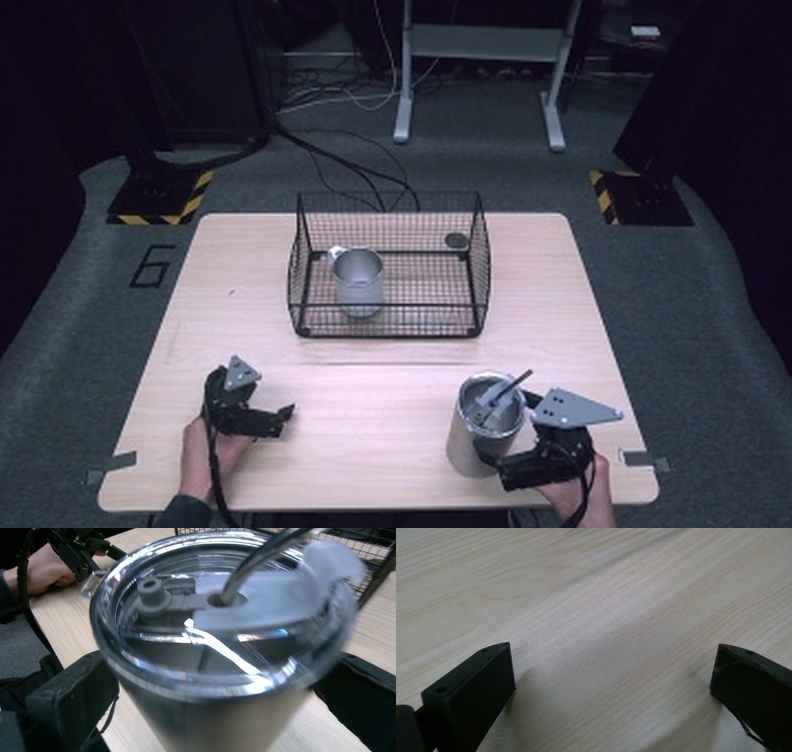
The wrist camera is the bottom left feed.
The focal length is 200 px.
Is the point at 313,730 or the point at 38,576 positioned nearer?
the point at 313,730

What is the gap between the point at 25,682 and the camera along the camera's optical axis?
0.294 meters

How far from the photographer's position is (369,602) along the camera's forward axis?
1.007 feet

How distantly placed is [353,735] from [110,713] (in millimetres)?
234

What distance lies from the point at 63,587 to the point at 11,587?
7.5cm

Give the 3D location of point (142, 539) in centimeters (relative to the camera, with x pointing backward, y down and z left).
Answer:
(-51.5, -25.8, 14.0)

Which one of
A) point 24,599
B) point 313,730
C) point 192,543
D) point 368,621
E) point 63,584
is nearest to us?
point 192,543

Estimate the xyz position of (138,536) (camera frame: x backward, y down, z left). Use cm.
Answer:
(-52.9, -27.2, 15.3)

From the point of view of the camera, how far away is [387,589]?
1.064ft

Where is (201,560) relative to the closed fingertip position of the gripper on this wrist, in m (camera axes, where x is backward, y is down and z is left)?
(-0.031, -0.065, 0.006)

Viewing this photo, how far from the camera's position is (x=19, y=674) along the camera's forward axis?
1.087m

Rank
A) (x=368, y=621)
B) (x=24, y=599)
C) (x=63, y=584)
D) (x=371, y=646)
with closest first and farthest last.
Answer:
(x=371, y=646)
(x=368, y=621)
(x=24, y=599)
(x=63, y=584)

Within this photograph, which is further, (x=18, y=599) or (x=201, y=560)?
(x=18, y=599)

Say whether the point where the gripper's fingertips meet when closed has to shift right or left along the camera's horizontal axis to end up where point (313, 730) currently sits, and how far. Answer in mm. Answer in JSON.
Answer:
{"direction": "right", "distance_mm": 99}

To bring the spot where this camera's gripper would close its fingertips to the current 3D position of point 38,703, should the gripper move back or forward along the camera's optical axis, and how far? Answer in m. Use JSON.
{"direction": "back", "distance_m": 0.057}

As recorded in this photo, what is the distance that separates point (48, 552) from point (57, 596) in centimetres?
7.5

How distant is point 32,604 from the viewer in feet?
1.149

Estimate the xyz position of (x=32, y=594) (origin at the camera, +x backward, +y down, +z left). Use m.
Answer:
(-0.361, -0.084, 0.296)

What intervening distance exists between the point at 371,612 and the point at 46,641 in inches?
19.28

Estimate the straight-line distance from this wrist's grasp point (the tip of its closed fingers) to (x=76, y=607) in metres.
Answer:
0.319

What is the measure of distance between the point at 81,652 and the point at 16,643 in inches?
53.64

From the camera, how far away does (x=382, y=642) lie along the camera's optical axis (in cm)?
25.3

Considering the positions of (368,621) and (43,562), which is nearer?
(368,621)

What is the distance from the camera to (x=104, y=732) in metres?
0.197

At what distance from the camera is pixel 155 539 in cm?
51.1

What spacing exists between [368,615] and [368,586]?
0.176ft

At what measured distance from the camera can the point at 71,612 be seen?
331mm
